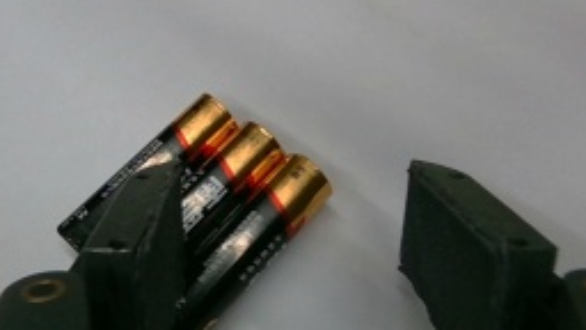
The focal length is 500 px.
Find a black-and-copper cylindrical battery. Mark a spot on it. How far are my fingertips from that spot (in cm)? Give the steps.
Where the fingertips would meet: pixel (292, 198), depth ≈ 11.2 cm
Black-and-copper cylindrical battery: pixel (248, 156), depth ≈ 11.8 cm
Ahead = object depth - fingertip depth = 11.8 - 11.2 = 0.6 cm
Right of the fingertips ≈ -1.0 cm
Down from the fingertips ≈ -0.9 cm
Total distance = sqrt(ahead^2 + right^2 + down^2) = sqrt(0.6^2 + (-1.0)^2 + (-0.9)^2) = 1.5 cm
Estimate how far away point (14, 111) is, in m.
0.146
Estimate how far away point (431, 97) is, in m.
0.133
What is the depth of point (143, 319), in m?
0.067
